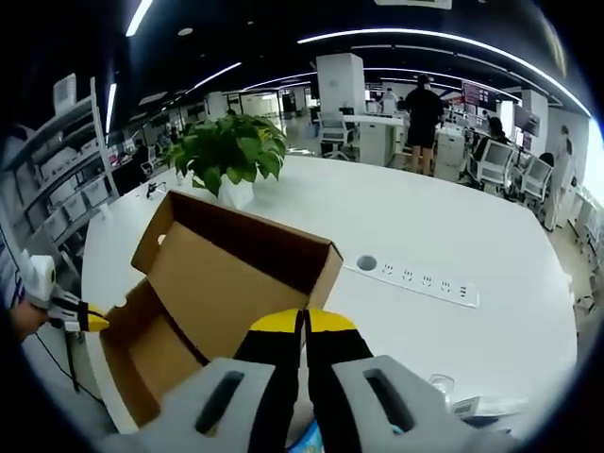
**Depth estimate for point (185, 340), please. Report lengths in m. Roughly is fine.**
It's about 0.25 m away.

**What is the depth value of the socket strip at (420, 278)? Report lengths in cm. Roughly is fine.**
Roughly 32 cm.

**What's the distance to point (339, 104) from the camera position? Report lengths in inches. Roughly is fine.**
Its depth is about 180 in.

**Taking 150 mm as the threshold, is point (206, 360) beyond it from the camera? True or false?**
True

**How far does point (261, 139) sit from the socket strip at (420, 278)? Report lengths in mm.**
Looks like 520 mm.

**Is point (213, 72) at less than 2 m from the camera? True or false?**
False

